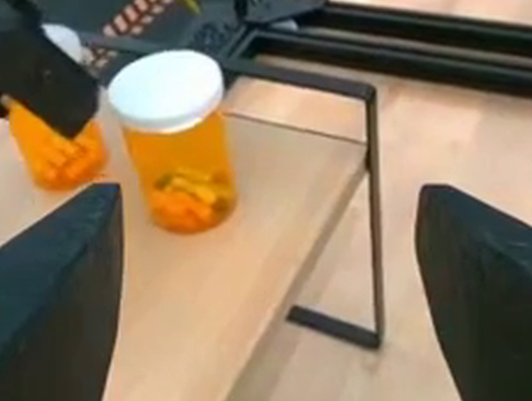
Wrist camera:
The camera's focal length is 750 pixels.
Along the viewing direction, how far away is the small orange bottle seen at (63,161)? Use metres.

about 0.347 metres

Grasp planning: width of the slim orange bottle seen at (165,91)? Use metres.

about 0.040 metres

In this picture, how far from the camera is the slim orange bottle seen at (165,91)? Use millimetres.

about 288 millimetres

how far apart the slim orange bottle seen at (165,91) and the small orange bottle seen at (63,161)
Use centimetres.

about 8.3 centimetres

